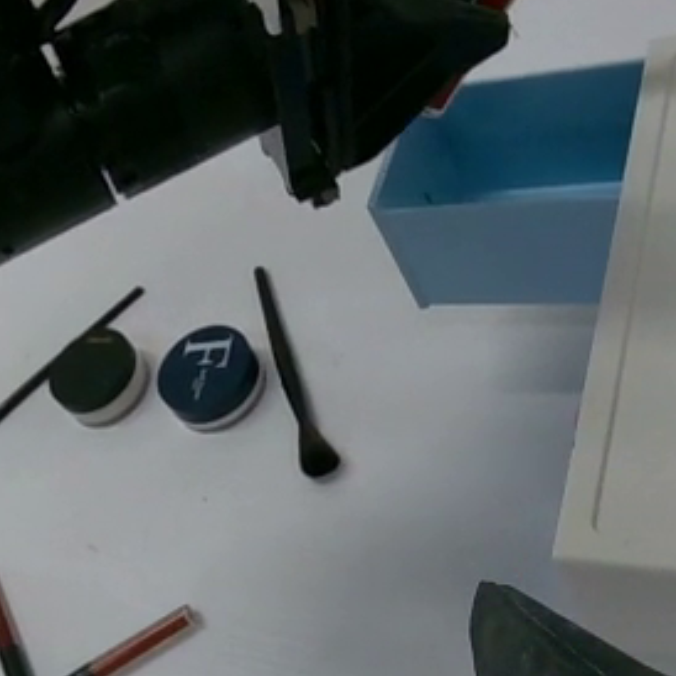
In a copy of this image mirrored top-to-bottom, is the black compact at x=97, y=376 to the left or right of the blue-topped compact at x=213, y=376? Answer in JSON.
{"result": "left"}
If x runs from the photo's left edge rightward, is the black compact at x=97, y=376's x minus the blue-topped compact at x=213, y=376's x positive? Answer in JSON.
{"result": "no"}
